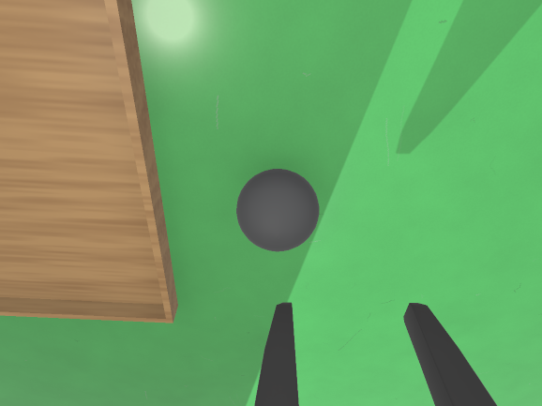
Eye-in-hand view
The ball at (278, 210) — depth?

14 centimeters

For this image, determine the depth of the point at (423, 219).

19 centimeters

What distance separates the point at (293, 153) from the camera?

16 centimeters

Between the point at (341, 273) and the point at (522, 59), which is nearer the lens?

the point at (522, 59)

